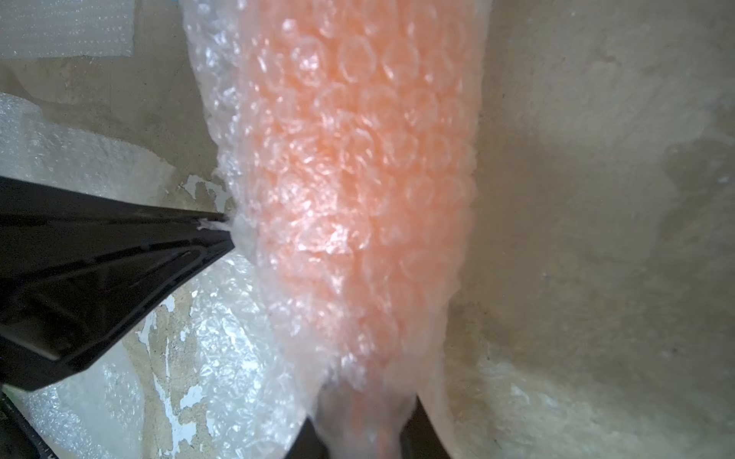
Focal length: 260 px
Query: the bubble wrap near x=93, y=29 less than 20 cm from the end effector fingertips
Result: no
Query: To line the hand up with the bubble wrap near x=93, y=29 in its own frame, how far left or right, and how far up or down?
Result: left: 26.0 cm; up: 13.6 cm
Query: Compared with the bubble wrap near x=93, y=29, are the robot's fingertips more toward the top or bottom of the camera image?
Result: bottom
